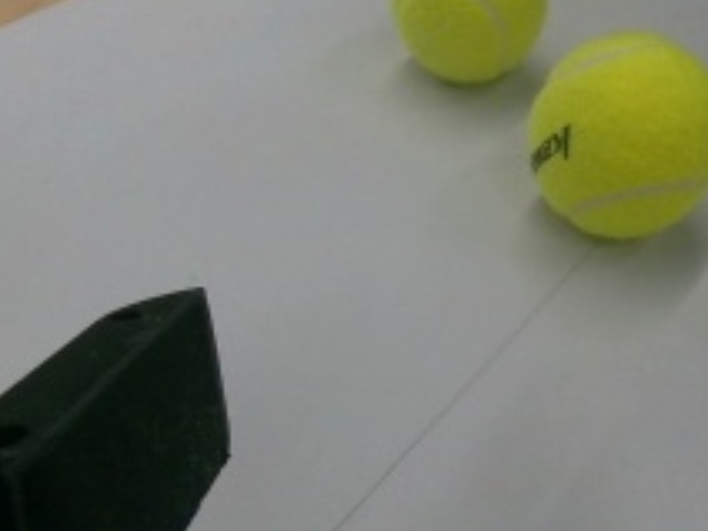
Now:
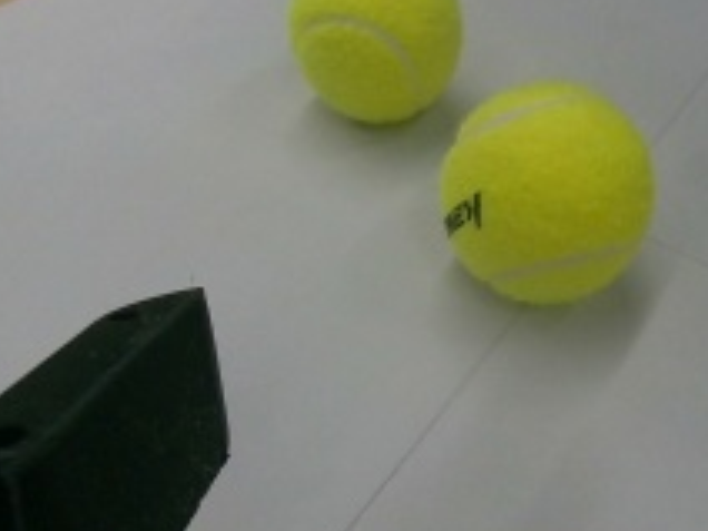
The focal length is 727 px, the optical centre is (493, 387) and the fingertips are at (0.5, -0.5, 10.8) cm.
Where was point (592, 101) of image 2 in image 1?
[675, 49]
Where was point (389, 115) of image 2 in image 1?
[476, 75]
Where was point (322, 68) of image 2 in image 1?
[419, 27]
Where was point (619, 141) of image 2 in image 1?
[698, 84]
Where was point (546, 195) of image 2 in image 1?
[631, 127]
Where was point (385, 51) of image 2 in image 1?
[480, 12]
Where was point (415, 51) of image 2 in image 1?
[507, 13]
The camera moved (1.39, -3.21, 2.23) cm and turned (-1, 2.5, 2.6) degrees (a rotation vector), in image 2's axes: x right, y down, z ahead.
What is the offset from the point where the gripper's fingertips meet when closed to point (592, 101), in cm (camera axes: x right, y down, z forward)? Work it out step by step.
Match in image 1: (675, 49)
Lens distortion: small
Without the rotation = (675, 49) rotated by (1, -2.5, -2.6) degrees = (627, 30)
Disparity in y = 30 - 101 = -71 px
Pixels from centre = 30 - 387 = -357 px
Depth = (focal length * move down - pixels from centre * move ahead) / disparity = (727 * (-3.21) - (-357) * 2.23) / (-71) = (-2333.67 - (-796.11)) / (-71) = -1537.56 / (-71) = 21.7 cm
Right of the camera = (x - centre x) * depth / focal length = (592 - 493) * 21.7 / 727 = 3.0 cm
Down from the camera = (y - centre y) * depth / focal length = (101 - 387) * 21.7 / 727 = -8.5 cm
Offset = (right, down, depth) - fingertips = (3.0, -8.5, 21.7) - (0.5, -0.5, 10.8) = (2.5, -8.0, 10.9) cm
Between the fingers? no
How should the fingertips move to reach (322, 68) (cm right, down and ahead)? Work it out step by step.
Match in image 1: (419, 27)
Lens distortion: small
Without the rotation = (419, 27) rotated by (1, -2.5, -2.6) degrees = (369, 13)
Disparity in y = 13 - 68 = -55 px
Pixels from centre = 13 - 387 = -374 px
Depth = (focal length * move down - pixels from centre * move ahead) / disparity = (727 * (-3.21) - (-374) * 2.23) / (-55) = (-2333.67 - (-834.02)) / (-55) = -1499.65 / (-55) = 27.3 cm
Right of the camera = (x - centre x) * depth / focal length = (322 - 493) * 27.3 / 727 = -6.4 cm
Down from the camera = (y - centre y) * depth / focal length = (68 - 387) * 27.3 / 727 = -12.0 cm
Offset = (right, down, depth) - fingertips = (-6.4, -12.0, 27.3) - (0.5, -0.5, 10.8) = (-6.9, -11.5, 16.5) cm
Between the fingers? no
